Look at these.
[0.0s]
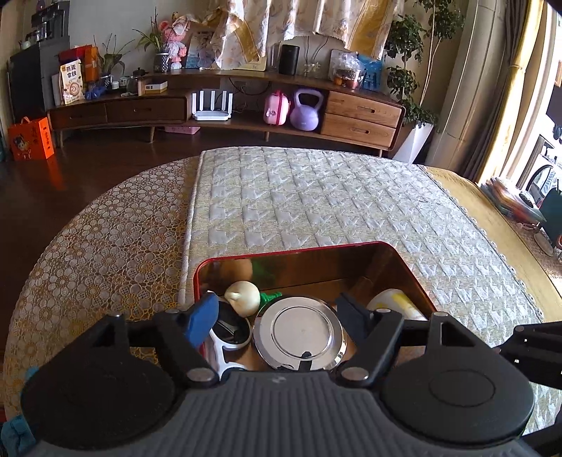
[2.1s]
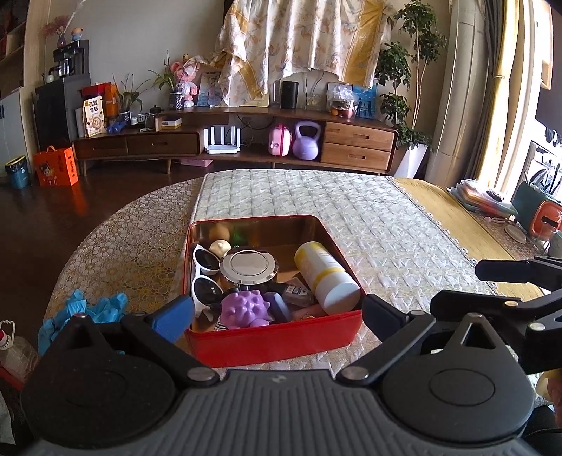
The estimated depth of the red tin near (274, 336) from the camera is 0.2 meters.
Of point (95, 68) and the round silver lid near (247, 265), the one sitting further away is point (95, 68).
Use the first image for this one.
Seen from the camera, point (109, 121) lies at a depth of 1.4 meters.
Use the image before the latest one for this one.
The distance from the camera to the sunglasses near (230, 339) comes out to 0.2 meters.
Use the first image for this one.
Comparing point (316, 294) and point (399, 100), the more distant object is point (399, 100).
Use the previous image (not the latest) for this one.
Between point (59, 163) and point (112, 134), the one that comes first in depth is point (59, 163).
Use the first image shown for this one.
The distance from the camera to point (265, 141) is 1.7 meters.
